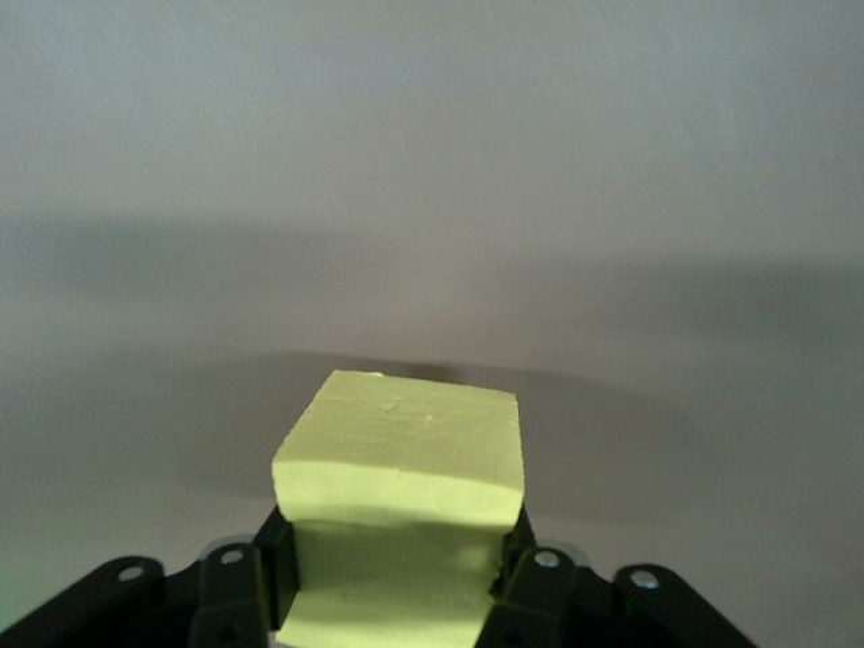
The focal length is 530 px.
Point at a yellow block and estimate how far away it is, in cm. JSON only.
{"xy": [400, 479], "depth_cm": 12.7}
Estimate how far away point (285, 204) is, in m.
0.20
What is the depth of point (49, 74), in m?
0.19
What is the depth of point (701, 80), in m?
0.18
